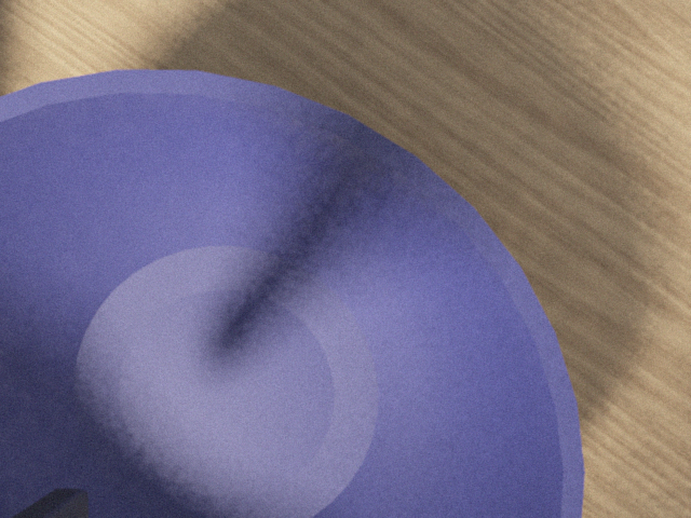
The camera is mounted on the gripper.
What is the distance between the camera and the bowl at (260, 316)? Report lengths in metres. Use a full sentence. The depth of the bowl at (260, 316) is 0.13 metres.
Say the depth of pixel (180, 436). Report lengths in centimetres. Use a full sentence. The estimated depth of pixel (180, 436) from the camera is 13 centimetres.
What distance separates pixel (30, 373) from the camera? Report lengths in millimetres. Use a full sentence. Pixel (30, 373) is at a depth of 121 millimetres.
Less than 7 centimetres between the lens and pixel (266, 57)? nope
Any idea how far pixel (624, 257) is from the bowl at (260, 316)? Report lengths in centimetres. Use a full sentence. In the real scene, pixel (624, 257) and the bowl at (260, 316) are separated by 8 centimetres, point to point.
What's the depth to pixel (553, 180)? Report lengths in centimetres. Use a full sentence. The estimated depth of pixel (553, 180) from the camera is 13 centimetres.
